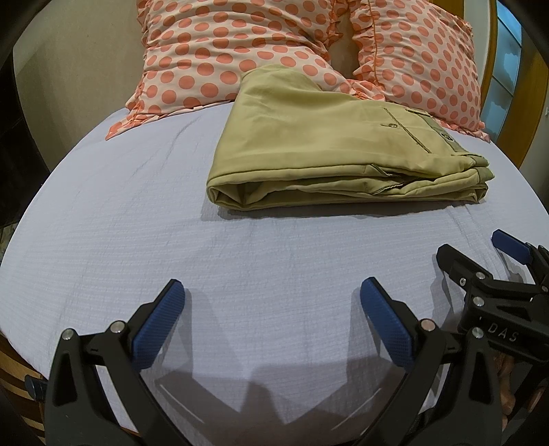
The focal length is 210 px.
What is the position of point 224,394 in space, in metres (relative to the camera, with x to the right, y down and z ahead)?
(-0.024, 0.084, 0.078)

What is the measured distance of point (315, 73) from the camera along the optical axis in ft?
0.99

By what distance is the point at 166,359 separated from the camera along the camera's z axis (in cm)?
8.6

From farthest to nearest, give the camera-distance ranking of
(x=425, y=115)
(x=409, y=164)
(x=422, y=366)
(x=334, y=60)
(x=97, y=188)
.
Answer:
(x=334, y=60) → (x=425, y=115) → (x=97, y=188) → (x=409, y=164) → (x=422, y=366)

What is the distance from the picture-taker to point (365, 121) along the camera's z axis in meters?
0.21

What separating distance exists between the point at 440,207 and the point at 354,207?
0.326ft

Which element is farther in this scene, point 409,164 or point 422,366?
point 409,164

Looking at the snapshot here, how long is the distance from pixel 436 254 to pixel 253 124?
0.571ft

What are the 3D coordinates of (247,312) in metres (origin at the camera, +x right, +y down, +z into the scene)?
(-0.014, 0.048, 0.107)

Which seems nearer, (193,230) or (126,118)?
(193,230)

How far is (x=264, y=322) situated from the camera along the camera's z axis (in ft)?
0.34

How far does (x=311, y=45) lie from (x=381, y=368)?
51.7 centimetres

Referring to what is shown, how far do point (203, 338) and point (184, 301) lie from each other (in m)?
0.02

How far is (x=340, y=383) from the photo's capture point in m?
0.08

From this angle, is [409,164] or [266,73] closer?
[409,164]

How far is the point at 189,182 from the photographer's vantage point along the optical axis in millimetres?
176

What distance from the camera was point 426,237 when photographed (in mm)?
137

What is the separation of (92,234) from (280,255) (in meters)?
0.17

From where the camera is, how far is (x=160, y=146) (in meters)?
0.22

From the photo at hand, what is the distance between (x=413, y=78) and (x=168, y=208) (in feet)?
1.59

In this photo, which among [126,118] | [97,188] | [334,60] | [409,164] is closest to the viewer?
[409,164]

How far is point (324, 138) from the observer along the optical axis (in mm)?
162

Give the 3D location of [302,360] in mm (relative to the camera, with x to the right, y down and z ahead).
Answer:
(14, 69, 90)
